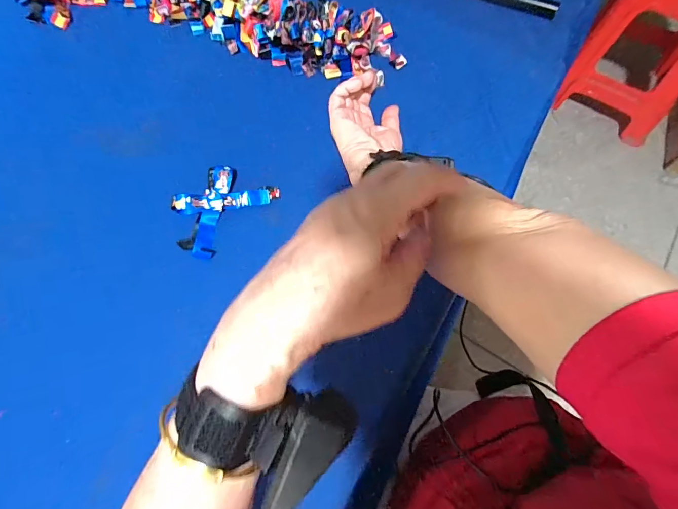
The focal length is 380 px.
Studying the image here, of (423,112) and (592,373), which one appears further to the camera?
(423,112)

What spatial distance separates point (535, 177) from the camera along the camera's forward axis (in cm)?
125.2

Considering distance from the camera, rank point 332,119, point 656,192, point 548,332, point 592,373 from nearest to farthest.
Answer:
point 592,373, point 548,332, point 332,119, point 656,192

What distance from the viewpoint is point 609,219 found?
1262 mm

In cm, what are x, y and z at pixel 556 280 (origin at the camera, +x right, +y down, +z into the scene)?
(11.6, 1.3, 20.3)

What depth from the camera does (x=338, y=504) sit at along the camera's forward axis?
40.0cm

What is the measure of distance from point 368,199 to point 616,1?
54.23 inches

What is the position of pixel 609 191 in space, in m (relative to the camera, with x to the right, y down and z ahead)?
(0.915, -0.213, 1.259)

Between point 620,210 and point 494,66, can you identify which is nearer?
point 494,66

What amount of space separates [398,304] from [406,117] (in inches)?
16.85

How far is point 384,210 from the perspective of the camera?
20.8 cm

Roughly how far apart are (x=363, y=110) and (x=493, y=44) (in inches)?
9.63

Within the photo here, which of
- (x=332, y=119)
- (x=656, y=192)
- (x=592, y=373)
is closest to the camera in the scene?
(x=592, y=373)

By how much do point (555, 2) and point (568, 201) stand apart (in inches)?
28.98

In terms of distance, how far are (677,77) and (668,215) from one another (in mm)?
432

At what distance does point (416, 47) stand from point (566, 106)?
3.682ft

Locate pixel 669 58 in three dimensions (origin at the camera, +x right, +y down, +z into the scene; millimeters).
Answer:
(1181, -701, 1295)

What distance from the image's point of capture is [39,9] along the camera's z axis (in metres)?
0.624

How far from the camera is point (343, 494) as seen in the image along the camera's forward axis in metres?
0.405

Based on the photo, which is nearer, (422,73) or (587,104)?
(422,73)

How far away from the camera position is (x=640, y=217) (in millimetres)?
1245

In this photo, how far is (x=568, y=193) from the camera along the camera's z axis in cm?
121.7

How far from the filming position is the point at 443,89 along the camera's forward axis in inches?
21.97
